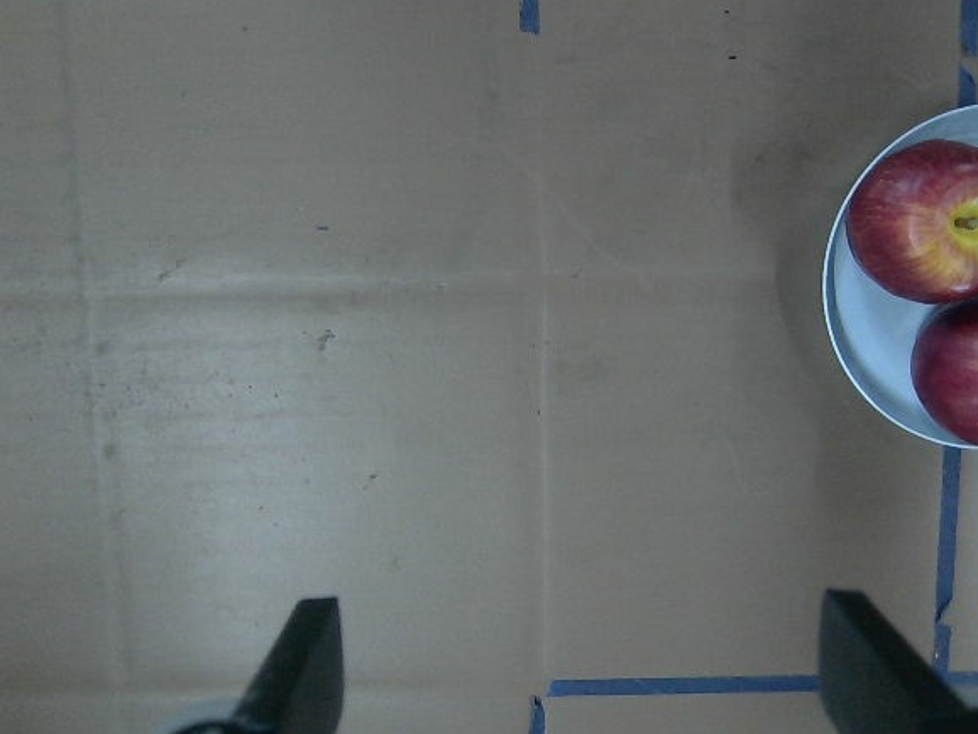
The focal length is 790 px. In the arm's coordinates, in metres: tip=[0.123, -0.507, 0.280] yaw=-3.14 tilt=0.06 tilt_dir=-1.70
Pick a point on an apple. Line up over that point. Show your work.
Apple: pixel (938, 220)
Where the gripper would land: (540, 414)
Offset right in the image ≈ 0.181 m
Offset up in the image ≈ 0.097 m
Image right, in the arm's axes = (cos(yaw), sin(yaw)) = (cos(-3.14), sin(-3.14)) = (-1.000, -0.002)
Image up, in the arm's axes = (-sin(yaw), cos(yaw)) = (0.002, -1.000)
Move = offset right · image right + offset up · image up = 0.181 · (-1.000, -0.002) + 0.097 · (0.002, -1.000) = (-0.181, -0.097) m
Target = tip + move = (0.123, -0.507) + (-0.181, -0.097) = (-0.058, -0.604) m
Length of the move = √((-0.181)² + (-0.097)²) = 0.205 m
Lined up before the move (within 0.02 m)? 0.205 ≥ 0.02, so no
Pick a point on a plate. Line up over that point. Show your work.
Plate: pixel (873, 325)
Where the gripper would land: (540, 414)
Offset right in the image ≈ 0.180 m
Offset up in the image ≈ 0.047 m
Image right, in the arm's axes = (cos(yaw), sin(yaw)) = (cos(-3.14), sin(-3.14)) = (-1.000, -0.002)
Image up, in the arm's axes = (-sin(yaw), cos(yaw)) = (0.002, -1.000)
Move = offset right · image right + offset up · image up = 0.180 · (-1.000, -0.002) + 0.047 · (0.002, -1.000) = (-0.180, -0.047) m
Target = tip + move = (0.123, -0.507) + (-0.180, -0.047) = (-0.057, -0.554) m
Length of the move = √((-0.180)² + (-0.047)²) = 0.186 m
Lined up before the move (within 0.02 m)? 0.186 ≥ 0.02, so no
